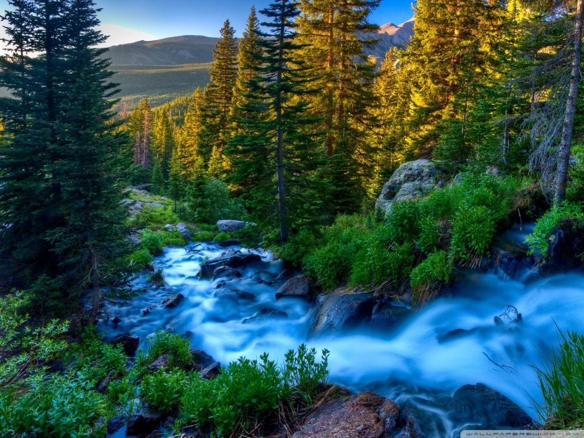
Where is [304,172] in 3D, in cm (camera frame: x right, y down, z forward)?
(63, -237, 1538)

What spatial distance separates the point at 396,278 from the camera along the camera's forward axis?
27.7 ft

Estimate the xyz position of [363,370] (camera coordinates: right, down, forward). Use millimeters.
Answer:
(1478, 3126, 6227)

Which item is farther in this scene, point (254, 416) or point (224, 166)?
point (224, 166)

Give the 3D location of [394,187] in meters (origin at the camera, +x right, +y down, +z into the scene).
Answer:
(5.88, -1.82, 17.33)

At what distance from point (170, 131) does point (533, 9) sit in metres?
73.5

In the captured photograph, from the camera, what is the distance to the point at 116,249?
447 inches

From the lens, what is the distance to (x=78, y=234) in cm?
1066

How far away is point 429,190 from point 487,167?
9.59 feet

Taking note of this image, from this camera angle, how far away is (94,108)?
10.6 m

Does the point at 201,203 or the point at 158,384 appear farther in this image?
the point at 201,203

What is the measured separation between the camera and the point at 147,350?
31.2 feet

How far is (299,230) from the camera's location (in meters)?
13.8

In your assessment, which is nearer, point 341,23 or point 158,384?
point 158,384

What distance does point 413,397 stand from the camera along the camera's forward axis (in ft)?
16.4

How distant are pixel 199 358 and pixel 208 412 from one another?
474cm

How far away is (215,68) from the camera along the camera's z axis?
38312mm

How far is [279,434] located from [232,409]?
0.65 meters

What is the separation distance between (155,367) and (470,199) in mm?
9418

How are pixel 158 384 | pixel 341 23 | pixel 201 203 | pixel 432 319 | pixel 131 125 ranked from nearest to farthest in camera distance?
pixel 158 384, pixel 432 319, pixel 341 23, pixel 201 203, pixel 131 125

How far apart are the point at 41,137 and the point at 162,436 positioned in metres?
12.1

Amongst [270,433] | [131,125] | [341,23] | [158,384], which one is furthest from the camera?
[131,125]

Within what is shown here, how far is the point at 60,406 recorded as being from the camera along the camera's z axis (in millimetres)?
3918
